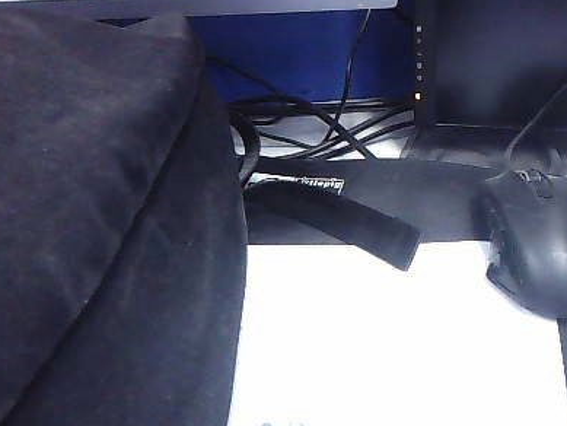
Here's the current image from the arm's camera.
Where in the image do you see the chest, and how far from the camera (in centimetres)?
I'd need a view that shows the chest, and this one doesn't.

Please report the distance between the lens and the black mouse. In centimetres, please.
34.6 centimetres

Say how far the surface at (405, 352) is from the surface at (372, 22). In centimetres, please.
30.8 centimetres

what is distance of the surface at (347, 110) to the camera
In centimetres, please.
58.1 centimetres

